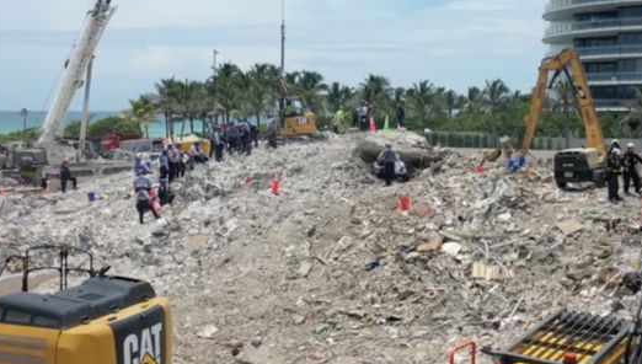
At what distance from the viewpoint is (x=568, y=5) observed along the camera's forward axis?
71.3m

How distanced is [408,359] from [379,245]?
495 cm

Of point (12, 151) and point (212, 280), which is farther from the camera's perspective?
point (12, 151)

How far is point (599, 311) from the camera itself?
12.5m

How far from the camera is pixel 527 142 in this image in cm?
2374

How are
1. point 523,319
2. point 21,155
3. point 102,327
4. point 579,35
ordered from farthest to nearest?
point 579,35
point 21,155
point 523,319
point 102,327

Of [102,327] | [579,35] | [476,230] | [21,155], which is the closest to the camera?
[102,327]

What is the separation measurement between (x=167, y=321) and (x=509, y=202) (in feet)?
34.5

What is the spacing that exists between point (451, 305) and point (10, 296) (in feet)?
25.7

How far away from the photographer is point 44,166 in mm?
37414

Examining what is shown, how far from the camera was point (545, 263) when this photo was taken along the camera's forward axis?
594 inches

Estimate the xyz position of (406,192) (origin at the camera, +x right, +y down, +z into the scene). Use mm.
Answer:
(2098, 257, 19926)

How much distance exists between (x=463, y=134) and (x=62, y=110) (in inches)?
871

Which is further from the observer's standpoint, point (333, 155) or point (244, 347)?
point (333, 155)

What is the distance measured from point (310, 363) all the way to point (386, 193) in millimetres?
8211

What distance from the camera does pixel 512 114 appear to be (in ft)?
201

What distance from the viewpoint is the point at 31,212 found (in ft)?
87.0

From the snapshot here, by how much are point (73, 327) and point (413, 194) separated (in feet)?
40.0

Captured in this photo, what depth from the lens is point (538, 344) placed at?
25.2 ft

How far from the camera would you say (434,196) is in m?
19.3

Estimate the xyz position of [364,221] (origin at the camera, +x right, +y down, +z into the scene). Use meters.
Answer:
(1.00, 0.91, 18.63)

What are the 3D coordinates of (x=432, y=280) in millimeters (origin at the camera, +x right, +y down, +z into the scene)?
(2084, 1852, 15211)

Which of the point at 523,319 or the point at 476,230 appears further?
the point at 476,230
